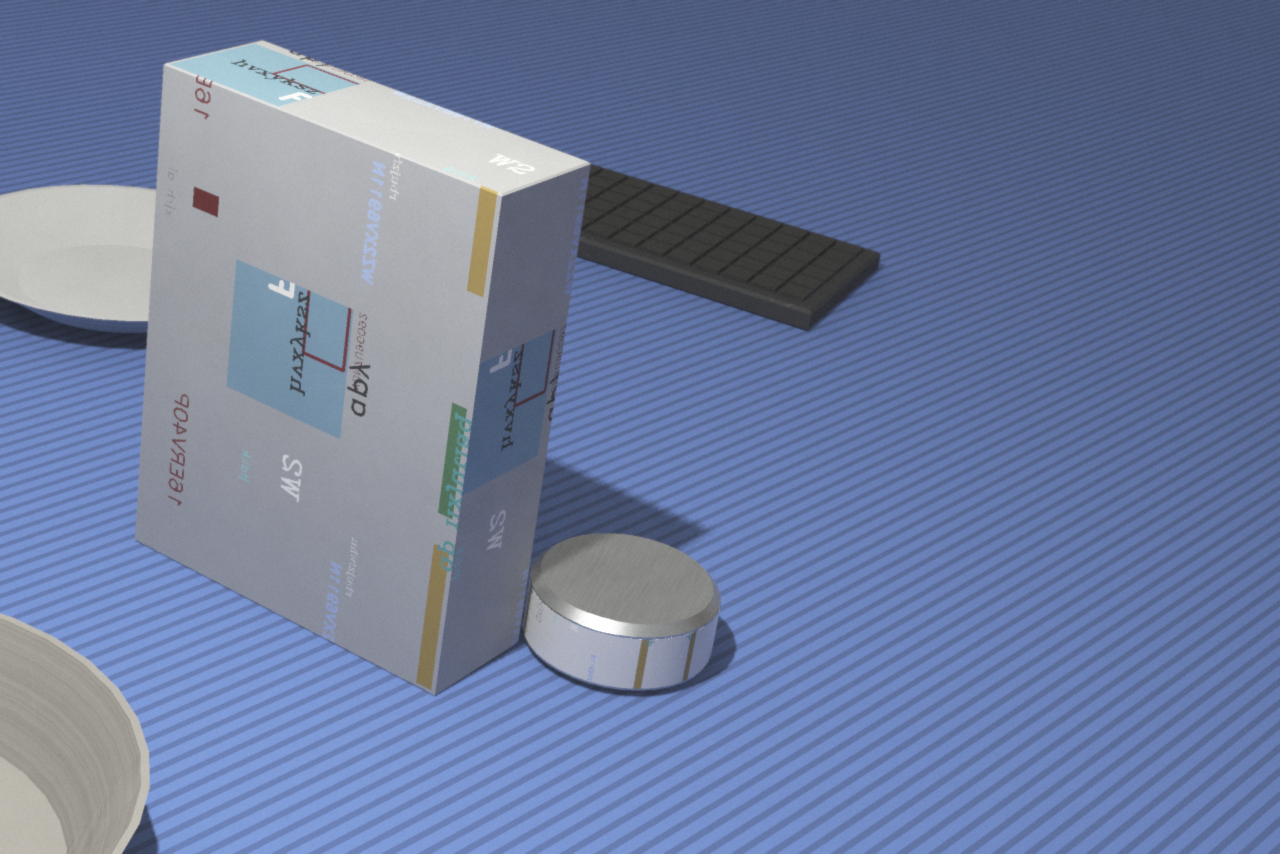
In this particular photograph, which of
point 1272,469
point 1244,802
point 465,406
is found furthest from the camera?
point 1272,469

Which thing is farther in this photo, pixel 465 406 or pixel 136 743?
pixel 465 406

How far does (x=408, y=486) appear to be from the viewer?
903mm

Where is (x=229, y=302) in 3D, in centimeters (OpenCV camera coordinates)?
(-17.2, -5.2, 92.8)

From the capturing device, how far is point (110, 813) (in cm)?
78.4

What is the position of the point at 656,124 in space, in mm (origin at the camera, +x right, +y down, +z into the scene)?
(12, -225, 1650)

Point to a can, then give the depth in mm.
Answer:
(621, 612), 948 mm

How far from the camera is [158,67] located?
1.592 m

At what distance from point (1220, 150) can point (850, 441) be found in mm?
736

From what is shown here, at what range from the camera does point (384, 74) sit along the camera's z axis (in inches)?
65.22

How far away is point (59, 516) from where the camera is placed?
3.332 feet

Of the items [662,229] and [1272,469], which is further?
[662,229]

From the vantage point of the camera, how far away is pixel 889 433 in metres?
1.232

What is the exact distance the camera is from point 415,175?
85.2cm

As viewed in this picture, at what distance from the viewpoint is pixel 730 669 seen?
98.7cm

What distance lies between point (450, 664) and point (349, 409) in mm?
117

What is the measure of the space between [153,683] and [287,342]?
0.150 metres

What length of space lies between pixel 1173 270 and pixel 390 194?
823 millimetres
